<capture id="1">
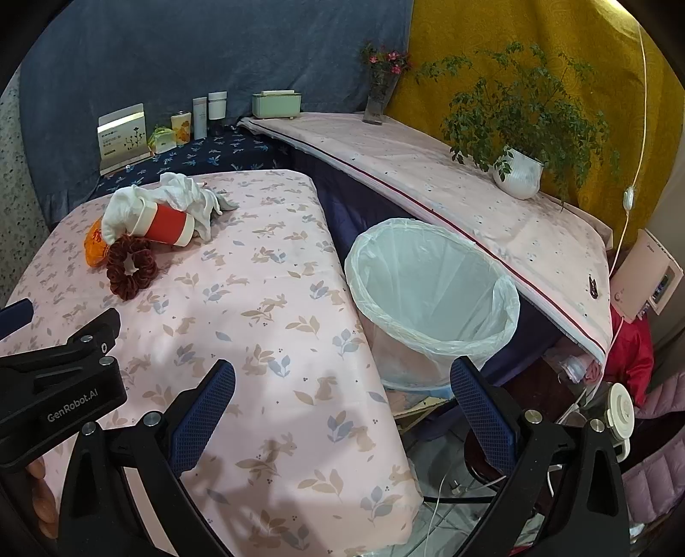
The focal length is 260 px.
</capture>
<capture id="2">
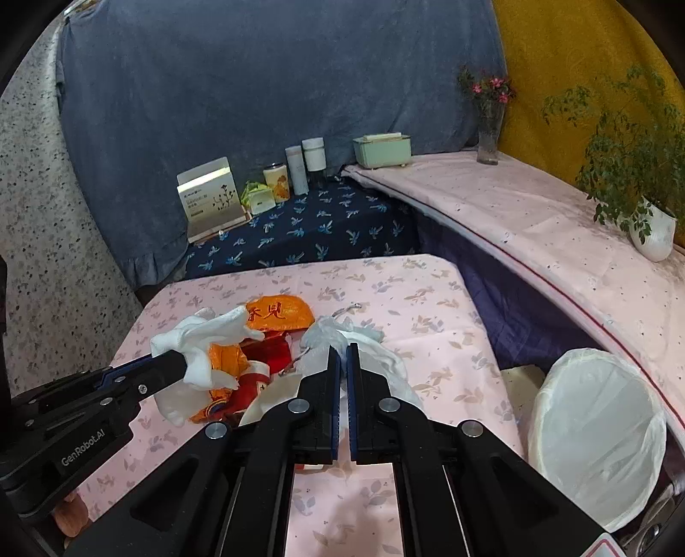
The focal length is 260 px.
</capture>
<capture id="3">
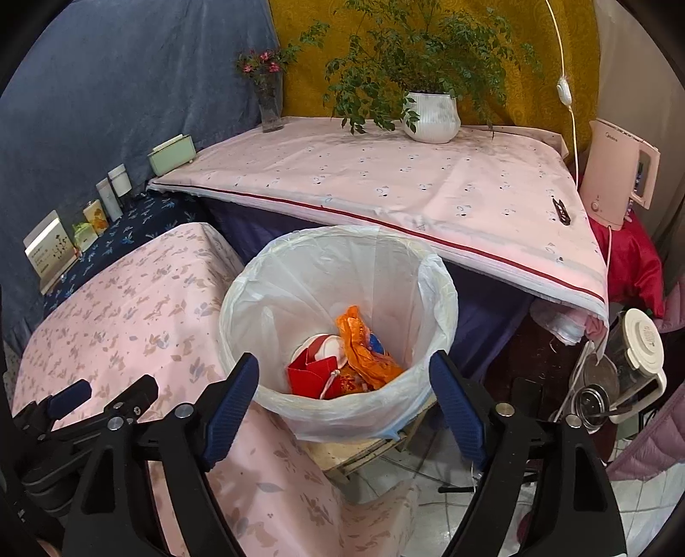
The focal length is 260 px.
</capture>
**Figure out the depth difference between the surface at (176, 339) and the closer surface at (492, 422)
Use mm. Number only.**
197

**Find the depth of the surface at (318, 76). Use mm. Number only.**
845

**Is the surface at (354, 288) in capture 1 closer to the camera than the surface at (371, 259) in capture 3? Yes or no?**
yes

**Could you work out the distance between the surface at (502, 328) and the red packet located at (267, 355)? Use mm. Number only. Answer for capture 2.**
653

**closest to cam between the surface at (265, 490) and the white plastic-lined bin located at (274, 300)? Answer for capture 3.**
surface at (265, 490)

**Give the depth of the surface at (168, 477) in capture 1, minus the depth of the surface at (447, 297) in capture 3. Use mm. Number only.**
-198

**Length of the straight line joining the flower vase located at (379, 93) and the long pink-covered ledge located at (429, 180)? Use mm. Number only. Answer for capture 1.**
778

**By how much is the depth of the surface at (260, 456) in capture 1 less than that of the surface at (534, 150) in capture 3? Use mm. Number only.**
357

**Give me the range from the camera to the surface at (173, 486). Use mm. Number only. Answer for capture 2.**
42

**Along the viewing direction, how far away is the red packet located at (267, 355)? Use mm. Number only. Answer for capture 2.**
335

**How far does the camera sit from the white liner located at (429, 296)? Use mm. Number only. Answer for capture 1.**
493

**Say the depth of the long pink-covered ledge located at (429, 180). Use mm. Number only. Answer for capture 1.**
557

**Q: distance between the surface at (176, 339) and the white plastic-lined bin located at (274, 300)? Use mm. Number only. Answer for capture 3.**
141

